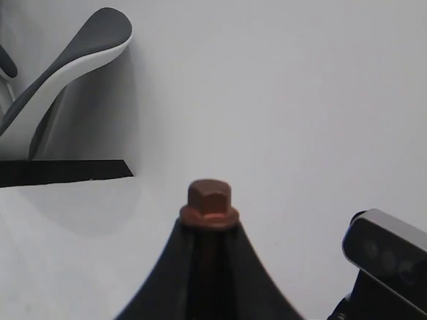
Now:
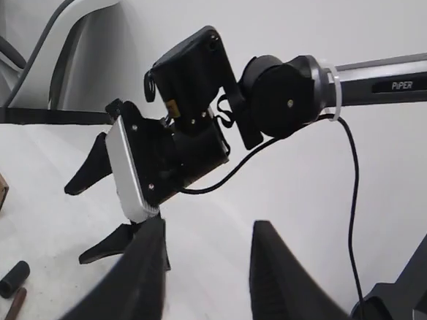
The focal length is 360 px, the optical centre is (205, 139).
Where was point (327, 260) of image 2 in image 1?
out of view
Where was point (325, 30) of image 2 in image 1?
[352, 134]
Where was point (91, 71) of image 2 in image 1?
[86, 102]
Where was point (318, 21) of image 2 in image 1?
[345, 122]
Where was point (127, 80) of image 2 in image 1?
[123, 123]
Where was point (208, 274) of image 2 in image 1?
out of view
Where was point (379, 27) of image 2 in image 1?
[415, 149]
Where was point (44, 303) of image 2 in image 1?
out of view
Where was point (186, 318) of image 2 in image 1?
out of view
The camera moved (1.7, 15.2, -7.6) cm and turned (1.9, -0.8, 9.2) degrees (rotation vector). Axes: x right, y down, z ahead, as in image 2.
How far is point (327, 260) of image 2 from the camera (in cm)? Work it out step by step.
In image 1: out of view, so can't triangulate
Depth by eye ≈ 62.5 cm
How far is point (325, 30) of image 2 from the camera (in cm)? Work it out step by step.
In image 1: (352, 134)
Lens distortion: small
Corrected for the turn = (352, 134) rotated by (-1.9, 0.8, -9.2) degrees = (356, 122)
Parallax in y = 122 − 30 = 92 px
Pixels from centre = 122 − 139 = -17 px
Depth = (focal length × move down − pixels from centre × move ahead) ÷ parallax = (360 × 15.2 − (-17) × (-7.6)) ÷ 92 = (5472 − 129.2) ÷ 92 = 5342.8 ÷ 92 = 58.1 cm
